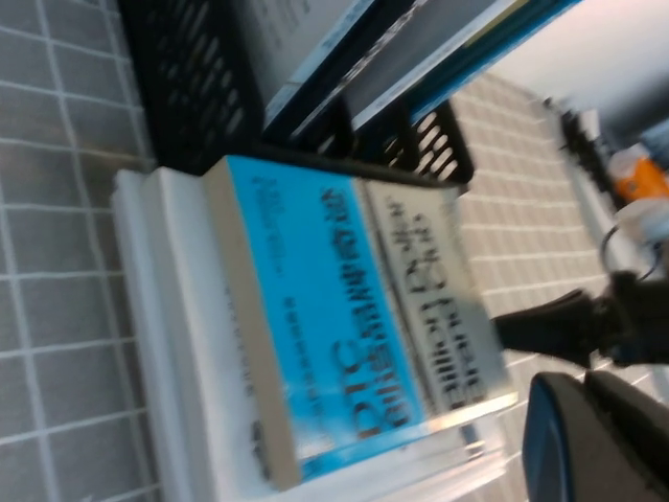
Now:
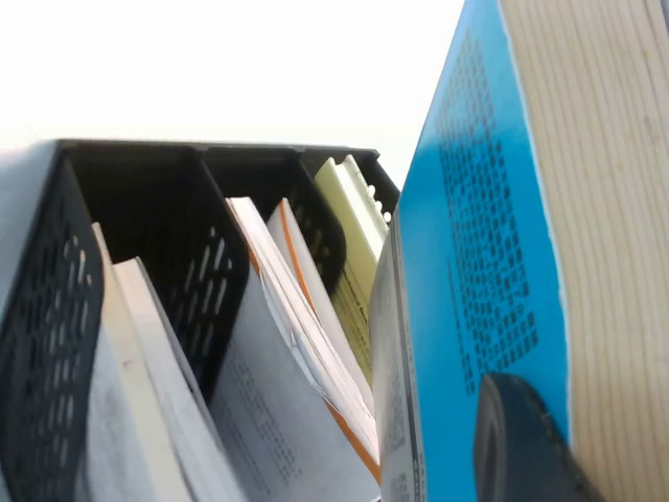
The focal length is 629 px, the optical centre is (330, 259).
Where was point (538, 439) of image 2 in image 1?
on the gripper
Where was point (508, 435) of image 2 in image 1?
on the gripper
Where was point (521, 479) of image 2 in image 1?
on the gripper
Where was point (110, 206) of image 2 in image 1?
out of view
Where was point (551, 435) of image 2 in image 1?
on the gripper
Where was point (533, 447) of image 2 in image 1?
on the gripper
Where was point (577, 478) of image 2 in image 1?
on the gripper
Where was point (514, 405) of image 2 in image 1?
on the gripper
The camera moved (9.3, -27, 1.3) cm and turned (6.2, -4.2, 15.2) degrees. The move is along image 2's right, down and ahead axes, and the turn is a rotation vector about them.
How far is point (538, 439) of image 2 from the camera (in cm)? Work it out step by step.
In image 1: it moves with the camera, so can't triangulate
Depth by eye ≈ 8.4 cm
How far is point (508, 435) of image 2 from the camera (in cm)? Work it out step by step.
In image 1: it moves with the camera, so can't triangulate
Depth by eye ≈ 8.6 cm
